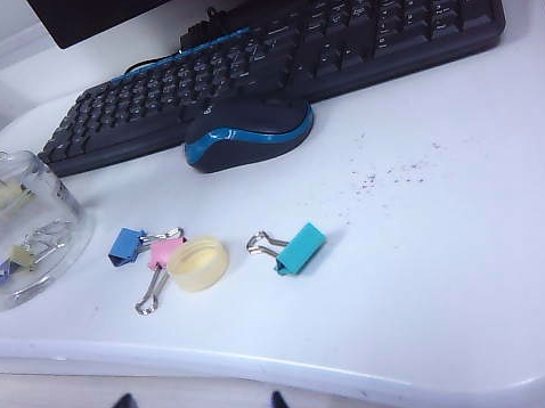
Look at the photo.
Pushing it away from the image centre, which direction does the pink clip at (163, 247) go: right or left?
left
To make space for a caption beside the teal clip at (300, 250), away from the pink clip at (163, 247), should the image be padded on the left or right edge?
right
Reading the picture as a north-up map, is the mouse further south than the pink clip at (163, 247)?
no
